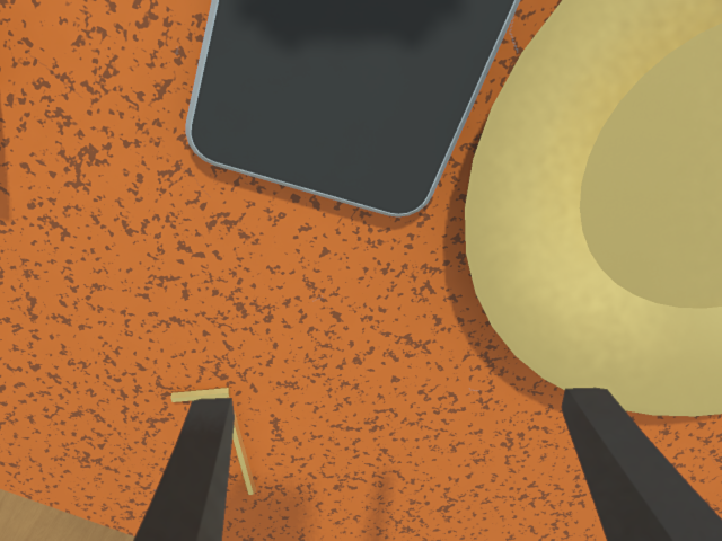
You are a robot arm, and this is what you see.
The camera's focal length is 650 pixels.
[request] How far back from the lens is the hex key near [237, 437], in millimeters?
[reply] 261mm.
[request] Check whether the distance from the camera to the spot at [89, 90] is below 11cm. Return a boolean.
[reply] False
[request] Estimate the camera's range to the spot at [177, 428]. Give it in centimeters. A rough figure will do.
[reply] 26cm.
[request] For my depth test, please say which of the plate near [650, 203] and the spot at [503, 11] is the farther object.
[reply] The plate near [650, 203].
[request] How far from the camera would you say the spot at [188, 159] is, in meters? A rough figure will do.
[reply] 0.20m.
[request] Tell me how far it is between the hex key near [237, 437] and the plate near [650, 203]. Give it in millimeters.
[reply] 174mm.
